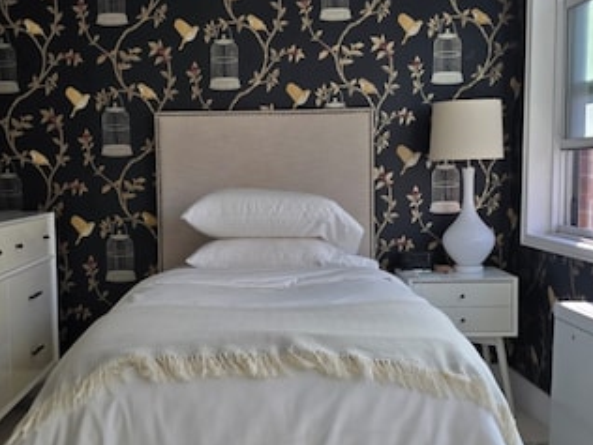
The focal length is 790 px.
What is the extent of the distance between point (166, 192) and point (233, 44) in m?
0.78

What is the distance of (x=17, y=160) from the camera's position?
3822 mm

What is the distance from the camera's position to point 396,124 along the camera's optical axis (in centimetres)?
390

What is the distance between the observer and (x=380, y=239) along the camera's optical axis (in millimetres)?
3923

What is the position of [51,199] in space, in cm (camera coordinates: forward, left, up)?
(384, 121, 11)

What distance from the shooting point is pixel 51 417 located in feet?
5.94

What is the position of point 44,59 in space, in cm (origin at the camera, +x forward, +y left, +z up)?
(379, 123, 79)

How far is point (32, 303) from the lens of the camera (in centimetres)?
332

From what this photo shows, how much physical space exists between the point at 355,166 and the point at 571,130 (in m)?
0.97

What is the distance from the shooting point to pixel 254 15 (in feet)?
12.6

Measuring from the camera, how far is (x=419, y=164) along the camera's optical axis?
3.92 meters

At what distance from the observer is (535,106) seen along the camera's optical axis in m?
3.70

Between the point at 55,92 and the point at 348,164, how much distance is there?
146 cm

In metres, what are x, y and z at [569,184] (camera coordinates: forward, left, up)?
(3.65, -1.21, 0.16)

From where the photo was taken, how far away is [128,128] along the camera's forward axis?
383 centimetres

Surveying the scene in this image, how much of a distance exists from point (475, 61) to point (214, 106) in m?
1.27

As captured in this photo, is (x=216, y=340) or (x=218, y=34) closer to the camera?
(x=216, y=340)

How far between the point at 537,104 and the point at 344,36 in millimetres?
946

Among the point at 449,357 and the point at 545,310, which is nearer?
the point at 449,357

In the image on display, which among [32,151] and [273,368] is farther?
[32,151]

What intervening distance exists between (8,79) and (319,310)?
2.30 m
